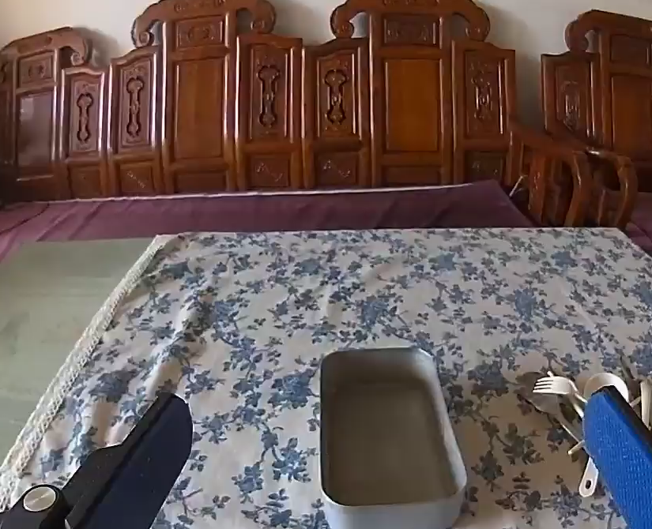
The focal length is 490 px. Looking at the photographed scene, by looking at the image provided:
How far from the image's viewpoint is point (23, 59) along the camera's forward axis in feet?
5.022

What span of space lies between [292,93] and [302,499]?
1354 mm

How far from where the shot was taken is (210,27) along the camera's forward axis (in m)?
1.475

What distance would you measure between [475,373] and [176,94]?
1.402 metres

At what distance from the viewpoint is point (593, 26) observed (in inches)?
53.59

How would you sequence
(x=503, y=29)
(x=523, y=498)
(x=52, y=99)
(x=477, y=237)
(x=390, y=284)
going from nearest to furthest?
(x=523, y=498)
(x=390, y=284)
(x=477, y=237)
(x=503, y=29)
(x=52, y=99)

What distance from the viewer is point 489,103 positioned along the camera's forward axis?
1.479 metres

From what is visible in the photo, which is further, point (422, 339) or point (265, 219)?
point (265, 219)

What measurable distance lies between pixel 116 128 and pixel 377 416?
1495 mm

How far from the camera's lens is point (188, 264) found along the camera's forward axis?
2.766 ft

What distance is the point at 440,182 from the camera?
1.553 meters

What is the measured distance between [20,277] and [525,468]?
3.084 feet

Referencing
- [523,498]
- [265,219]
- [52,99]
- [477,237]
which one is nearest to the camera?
[523,498]

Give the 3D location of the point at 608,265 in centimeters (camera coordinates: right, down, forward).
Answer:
(51.6, 0.4, 78.5)

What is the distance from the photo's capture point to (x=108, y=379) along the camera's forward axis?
0.574 metres

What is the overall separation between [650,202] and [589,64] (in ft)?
1.741

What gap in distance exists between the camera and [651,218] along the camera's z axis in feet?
3.920

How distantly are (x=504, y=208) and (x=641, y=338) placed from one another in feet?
2.580

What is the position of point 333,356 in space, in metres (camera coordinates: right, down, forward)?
(0.007, 0.102, 0.534)

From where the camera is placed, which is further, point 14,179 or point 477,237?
point 14,179

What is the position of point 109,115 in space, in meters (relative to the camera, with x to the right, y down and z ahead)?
(-0.795, -0.526, 1.578)

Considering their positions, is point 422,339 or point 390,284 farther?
point 390,284

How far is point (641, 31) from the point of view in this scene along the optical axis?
133.6 centimetres
